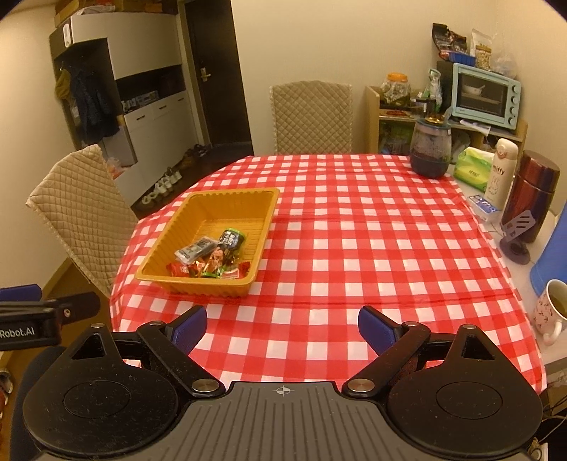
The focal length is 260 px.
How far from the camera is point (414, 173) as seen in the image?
69.7cm

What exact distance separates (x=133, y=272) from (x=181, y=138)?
113.20 inches

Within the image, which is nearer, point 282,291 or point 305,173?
point 282,291

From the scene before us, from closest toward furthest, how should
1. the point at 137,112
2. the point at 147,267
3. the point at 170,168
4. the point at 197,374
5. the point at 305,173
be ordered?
the point at 197,374
the point at 147,267
the point at 305,173
the point at 137,112
the point at 170,168

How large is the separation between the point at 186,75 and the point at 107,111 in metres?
1.390

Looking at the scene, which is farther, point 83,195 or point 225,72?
point 225,72

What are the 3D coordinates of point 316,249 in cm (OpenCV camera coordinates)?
(6.5, 0.9, 49.7)

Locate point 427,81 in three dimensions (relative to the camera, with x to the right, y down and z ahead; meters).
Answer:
(0.857, -0.969, 1.176)

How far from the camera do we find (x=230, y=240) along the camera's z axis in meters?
0.489

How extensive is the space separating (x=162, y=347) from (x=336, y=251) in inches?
17.27

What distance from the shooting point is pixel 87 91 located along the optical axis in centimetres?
148.0

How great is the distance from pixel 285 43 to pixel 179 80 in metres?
2.117

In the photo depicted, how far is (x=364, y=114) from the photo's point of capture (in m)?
1.404

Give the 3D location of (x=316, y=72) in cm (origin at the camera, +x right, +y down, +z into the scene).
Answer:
(20.2, -100.8, 131.0)

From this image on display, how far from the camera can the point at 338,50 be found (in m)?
1.196

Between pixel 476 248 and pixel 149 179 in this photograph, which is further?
pixel 149 179

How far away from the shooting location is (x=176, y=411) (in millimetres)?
46

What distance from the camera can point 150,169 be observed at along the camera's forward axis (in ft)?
7.772

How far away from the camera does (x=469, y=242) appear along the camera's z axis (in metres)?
0.460

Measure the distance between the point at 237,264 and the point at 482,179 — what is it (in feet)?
2.348

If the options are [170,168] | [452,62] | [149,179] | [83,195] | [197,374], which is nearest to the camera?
[197,374]

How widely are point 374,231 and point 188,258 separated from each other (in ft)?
1.206

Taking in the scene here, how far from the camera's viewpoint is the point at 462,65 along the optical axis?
0.846m
